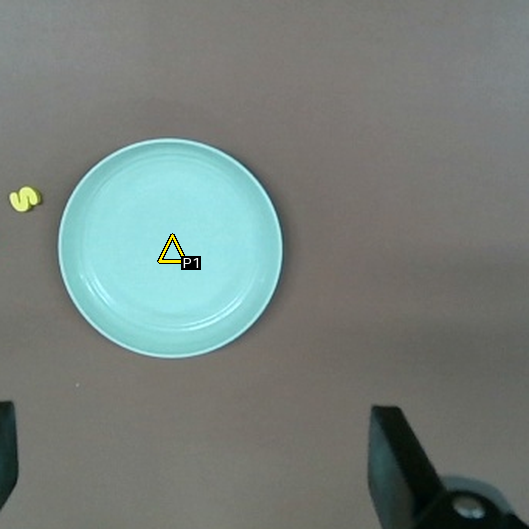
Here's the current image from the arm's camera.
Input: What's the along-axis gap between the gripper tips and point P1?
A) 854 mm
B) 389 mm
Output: B
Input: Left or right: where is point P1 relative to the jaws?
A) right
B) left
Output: B
